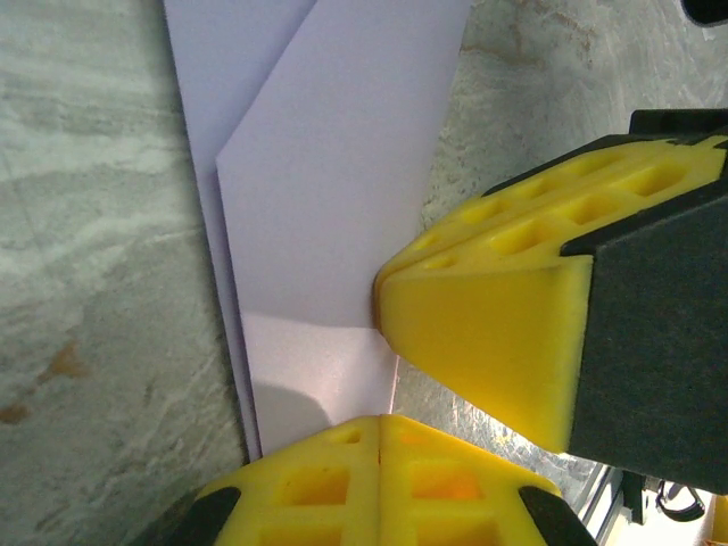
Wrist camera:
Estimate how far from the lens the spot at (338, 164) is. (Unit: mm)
81 millimeters.
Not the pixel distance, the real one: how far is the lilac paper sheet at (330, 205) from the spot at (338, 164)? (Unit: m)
0.008 meters.
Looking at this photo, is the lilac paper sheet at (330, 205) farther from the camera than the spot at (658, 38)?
No.
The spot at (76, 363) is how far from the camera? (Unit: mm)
56 millimeters.
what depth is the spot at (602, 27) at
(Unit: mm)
164 millimeters.
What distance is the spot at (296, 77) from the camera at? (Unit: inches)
2.9 inches.
